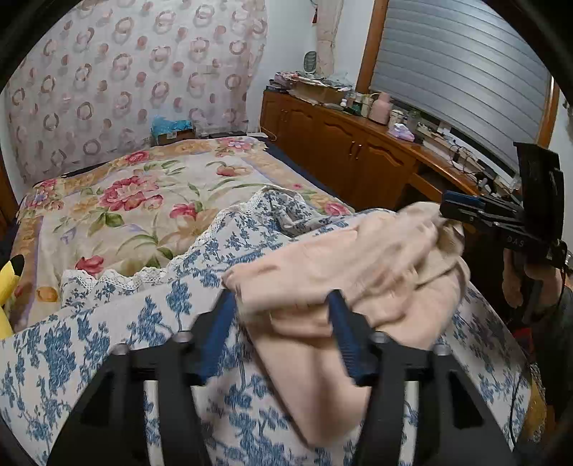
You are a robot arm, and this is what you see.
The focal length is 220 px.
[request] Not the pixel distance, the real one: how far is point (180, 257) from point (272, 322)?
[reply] approximately 41.6 centimeters
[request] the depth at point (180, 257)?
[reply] approximately 49.4 centimeters
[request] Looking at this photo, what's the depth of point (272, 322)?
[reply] approximately 15.2 centimeters
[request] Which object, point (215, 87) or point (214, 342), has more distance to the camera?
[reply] point (215, 87)
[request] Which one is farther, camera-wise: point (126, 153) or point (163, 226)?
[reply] point (126, 153)
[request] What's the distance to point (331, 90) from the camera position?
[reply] approximately 123.5 centimeters
